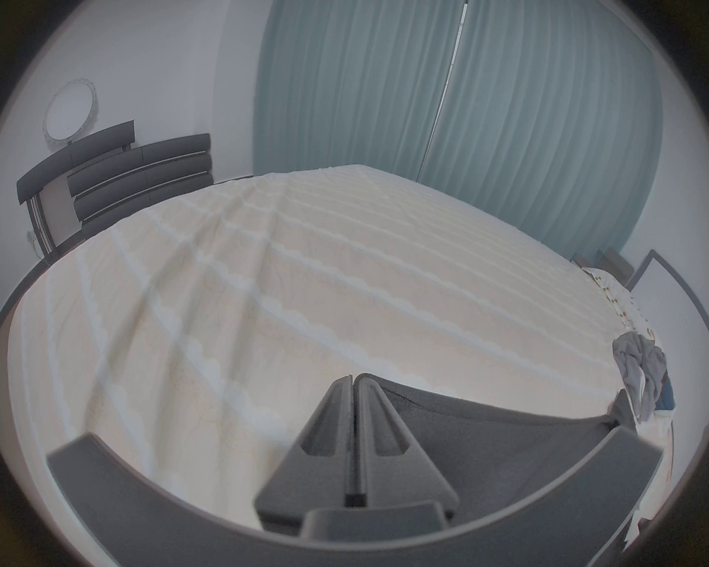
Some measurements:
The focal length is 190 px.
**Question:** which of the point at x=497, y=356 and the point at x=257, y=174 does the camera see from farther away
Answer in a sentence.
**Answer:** Ranking the point at x=497, y=356 and the point at x=257, y=174 by depth, the farther comes out as the point at x=257, y=174.

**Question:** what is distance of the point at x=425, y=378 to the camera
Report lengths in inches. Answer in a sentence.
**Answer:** From the viewpoint of this photo, the point at x=425, y=378 is 5.6 inches away.

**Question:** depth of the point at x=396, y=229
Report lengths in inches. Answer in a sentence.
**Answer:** In this image, the depth of the point at x=396, y=229 is roughly 13.7 inches.

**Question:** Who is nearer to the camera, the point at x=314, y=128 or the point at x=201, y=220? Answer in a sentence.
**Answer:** Comparing the point at x=314, y=128 and the point at x=201, y=220, the smaller distance from the camera belongs to the point at x=201, y=220.

